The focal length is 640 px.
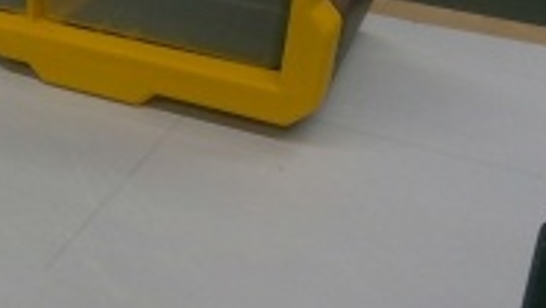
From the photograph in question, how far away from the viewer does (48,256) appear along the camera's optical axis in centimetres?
19.6

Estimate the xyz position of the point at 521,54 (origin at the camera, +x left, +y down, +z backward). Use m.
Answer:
(-0.132, -0.053, -0.389)

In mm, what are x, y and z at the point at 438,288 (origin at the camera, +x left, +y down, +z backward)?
(-51, 43, -212)

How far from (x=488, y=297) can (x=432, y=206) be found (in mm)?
47

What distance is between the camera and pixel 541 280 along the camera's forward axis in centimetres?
9.0

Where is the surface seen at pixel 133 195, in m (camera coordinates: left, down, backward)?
(0.051, 0.015, -0.229)

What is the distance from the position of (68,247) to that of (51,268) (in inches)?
0.43

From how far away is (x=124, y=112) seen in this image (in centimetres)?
27.8

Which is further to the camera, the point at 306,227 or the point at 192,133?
the point at 192,133

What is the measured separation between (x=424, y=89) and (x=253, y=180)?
124 millimetres

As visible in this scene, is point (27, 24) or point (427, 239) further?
point (27, 24)

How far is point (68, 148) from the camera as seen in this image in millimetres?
249

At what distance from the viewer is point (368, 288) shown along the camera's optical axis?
0.207 m

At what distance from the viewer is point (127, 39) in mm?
280

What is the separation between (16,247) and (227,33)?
0.123m

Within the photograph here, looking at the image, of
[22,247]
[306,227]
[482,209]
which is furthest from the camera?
[482,209]

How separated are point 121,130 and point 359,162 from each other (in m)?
0.098

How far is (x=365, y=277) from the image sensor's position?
0.211 metres

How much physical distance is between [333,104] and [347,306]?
13.1 cm

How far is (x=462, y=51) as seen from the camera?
1.255 ft

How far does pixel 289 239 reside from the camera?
0.726 feet

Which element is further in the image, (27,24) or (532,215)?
(27,24)

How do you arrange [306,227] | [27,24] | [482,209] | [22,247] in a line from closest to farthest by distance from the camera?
[22,247] → [306,227] → [482,209] → [27,24]
